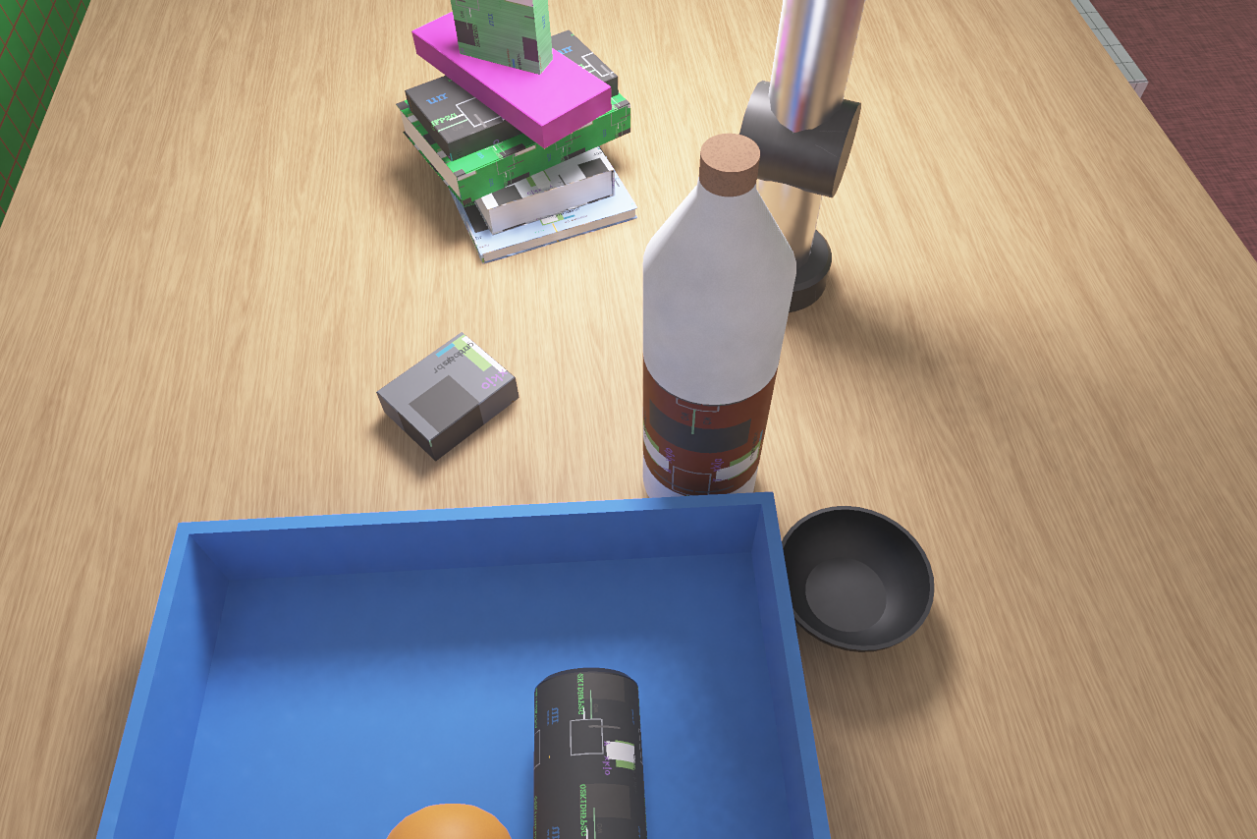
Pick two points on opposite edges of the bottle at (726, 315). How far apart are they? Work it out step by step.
Physical size: about 8.2 cm
Opposite edges: (644, 315), (787, 316)
Size in the image = sqrt((787 - 644)^2 + (316 - 315)^2) = 143 px
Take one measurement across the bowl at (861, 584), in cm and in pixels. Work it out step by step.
Physical size: about 10.2 cm
Opposite edges: (848, 506), (872, 651)
Size in the image = sqrt((872 - 848)^2 + (651 - 506)^2) = 147 px
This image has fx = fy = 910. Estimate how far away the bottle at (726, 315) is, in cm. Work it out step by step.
Distance from the camera = focal length * physical size / size in the image = 910 * 8.2 / 143 = 52.2 cm
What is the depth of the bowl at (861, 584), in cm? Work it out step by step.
Distance from the camera = focal length * physical size / size in the image = 910 * 10.2 / 147 = 63.1 cm
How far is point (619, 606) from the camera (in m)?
0.65
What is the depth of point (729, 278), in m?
0.49
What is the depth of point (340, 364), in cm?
78.1
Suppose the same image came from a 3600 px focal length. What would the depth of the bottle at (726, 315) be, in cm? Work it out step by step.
Distance from the camera = focal length * physical size / size in the image = 3600 * 8.2 / 143 = 206.4 cm
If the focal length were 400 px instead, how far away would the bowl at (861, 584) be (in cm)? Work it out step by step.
Distance from the camera = focal length * physical size / size in the image = 400 * 10.2 / 147 = 27.8 cm
